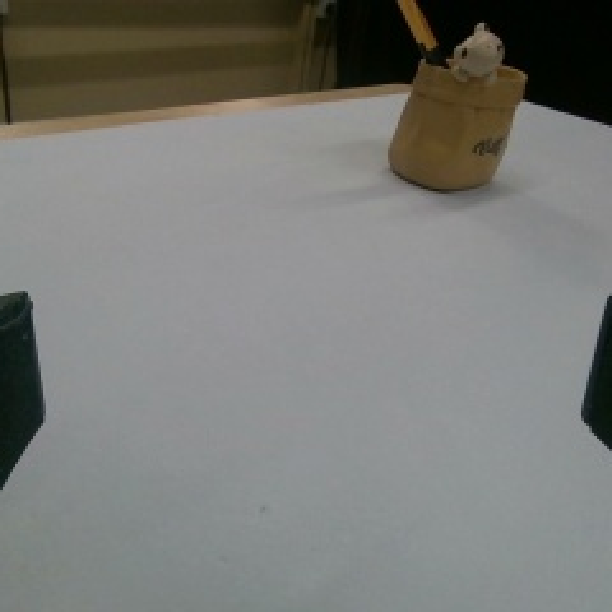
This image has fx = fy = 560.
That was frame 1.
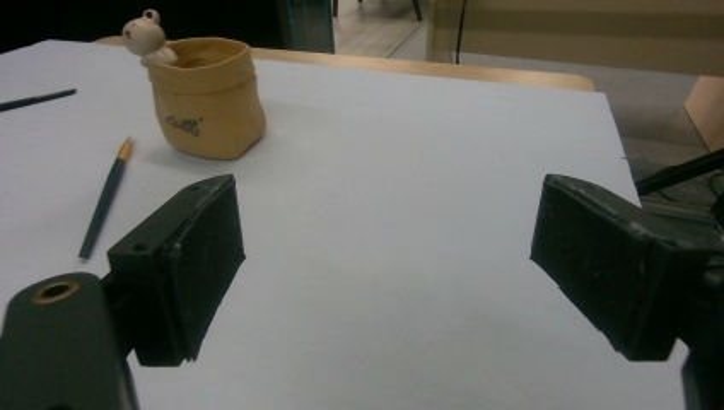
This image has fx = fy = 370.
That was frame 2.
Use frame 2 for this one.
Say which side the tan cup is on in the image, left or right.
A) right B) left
B) left
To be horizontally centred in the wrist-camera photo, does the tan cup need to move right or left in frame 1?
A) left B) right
A) left
